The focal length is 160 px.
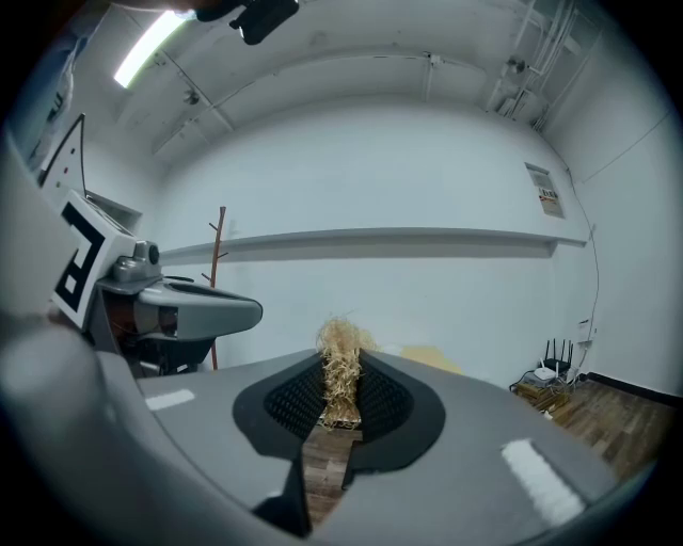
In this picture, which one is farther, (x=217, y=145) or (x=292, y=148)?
(x=217, y=145)

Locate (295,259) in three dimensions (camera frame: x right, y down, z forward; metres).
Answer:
(-0.358, -0.079, 1.165)

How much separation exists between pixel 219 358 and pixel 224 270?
0.818 m

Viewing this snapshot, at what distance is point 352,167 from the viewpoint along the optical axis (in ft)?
3.359

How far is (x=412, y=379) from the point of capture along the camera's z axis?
0.066 meters

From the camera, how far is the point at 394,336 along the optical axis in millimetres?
978

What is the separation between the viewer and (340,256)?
1.112 meters

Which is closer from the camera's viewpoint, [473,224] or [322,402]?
[322,402]

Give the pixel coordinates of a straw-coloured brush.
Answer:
(343, 358)

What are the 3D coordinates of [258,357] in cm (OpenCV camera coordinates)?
(-66.5, 68.9, 109.3)

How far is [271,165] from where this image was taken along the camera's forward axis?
1.157 m

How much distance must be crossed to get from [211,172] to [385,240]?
6.497 ft

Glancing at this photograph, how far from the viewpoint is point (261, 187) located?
1.136 meters

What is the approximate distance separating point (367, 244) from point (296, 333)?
2.640ft

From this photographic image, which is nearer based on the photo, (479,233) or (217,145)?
(479,233)

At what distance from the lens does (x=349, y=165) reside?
3.382ft

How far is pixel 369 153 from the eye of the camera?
102.2cm

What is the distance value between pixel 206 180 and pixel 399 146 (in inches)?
77.01
